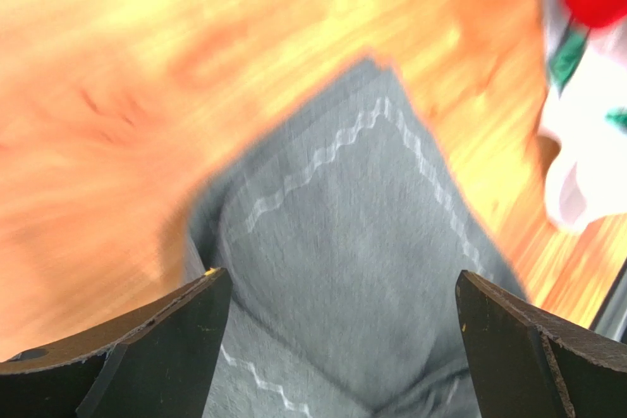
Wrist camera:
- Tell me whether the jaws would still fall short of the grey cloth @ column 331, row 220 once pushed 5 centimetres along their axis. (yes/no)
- Yes.
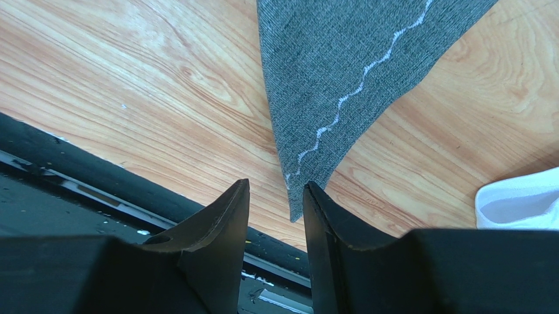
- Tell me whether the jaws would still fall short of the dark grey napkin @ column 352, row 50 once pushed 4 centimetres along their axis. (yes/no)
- Yes.
